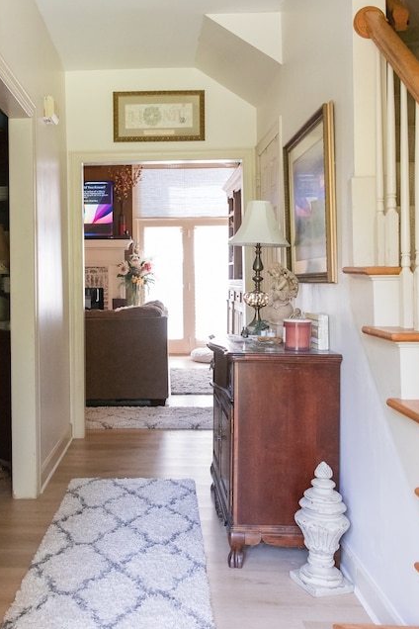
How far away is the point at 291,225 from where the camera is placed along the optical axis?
3.08 m

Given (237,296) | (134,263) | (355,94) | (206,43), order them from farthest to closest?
(134,263), (237,296), (206,43), (355,94)

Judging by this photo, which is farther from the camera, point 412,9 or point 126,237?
point 126,237

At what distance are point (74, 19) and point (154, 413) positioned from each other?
3210 mm

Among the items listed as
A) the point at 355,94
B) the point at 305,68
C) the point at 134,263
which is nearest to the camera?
the point at 355,94

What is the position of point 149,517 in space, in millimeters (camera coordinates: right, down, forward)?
(-304, 1019, 2658)

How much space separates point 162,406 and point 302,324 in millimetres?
2994

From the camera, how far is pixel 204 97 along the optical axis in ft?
13.1

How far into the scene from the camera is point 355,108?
6.69ft

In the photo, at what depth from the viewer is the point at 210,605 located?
194 cm

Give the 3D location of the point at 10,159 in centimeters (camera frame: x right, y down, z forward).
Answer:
(-114, -89, 292)

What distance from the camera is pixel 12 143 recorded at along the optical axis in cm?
292

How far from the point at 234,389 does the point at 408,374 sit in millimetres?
772

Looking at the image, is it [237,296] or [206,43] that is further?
[237,296]

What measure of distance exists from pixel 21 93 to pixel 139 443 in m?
2.54

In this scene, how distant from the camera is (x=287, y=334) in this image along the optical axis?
2.38 metres

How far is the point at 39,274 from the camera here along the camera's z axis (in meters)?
3.06

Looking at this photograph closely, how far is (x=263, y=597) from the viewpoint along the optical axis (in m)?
2.03

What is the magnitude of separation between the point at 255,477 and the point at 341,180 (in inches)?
50.9

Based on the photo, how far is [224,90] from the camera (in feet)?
13.2

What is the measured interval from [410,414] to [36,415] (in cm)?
213

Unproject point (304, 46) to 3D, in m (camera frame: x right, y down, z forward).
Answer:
(0.50, -1.40, 2.73)

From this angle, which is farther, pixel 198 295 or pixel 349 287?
pixel 198 295
